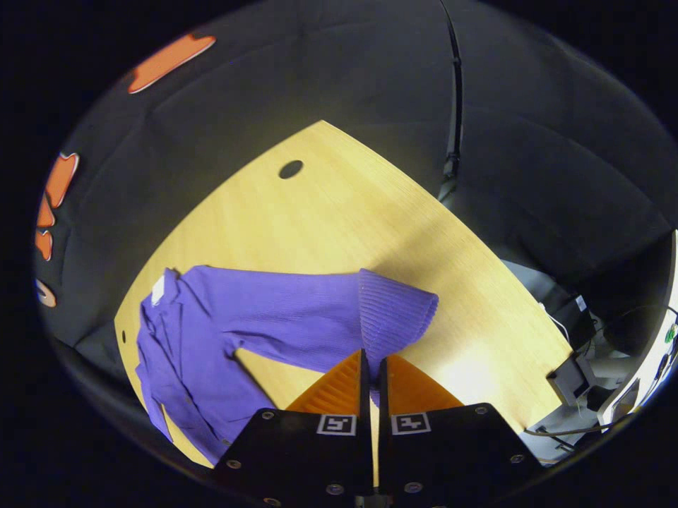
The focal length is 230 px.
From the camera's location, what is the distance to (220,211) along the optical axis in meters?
0.445

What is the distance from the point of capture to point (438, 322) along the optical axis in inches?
9.19

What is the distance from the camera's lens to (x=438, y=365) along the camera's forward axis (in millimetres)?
210

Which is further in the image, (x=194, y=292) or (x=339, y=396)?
(x=194, y=292)

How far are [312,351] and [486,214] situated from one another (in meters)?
0.902

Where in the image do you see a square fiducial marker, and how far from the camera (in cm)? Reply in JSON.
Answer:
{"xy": [335, 424], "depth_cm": 5.8}

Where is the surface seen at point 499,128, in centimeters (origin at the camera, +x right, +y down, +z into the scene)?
(43.7, -41.9, 42.8)

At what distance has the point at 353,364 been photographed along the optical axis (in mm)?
120

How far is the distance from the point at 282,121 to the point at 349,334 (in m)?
0.497

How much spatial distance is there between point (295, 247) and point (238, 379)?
24.7 centimetres

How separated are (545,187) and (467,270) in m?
0.567

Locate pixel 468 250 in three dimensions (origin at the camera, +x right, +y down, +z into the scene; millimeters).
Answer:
(165, -7, 258)

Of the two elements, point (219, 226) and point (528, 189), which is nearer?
point (219, 226)

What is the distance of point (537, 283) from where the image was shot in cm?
79.1

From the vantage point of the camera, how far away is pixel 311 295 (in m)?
0.295

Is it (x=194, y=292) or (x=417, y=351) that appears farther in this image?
(x=194, y=292)

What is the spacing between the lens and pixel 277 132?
0.447m

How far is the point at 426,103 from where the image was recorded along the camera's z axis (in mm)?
476
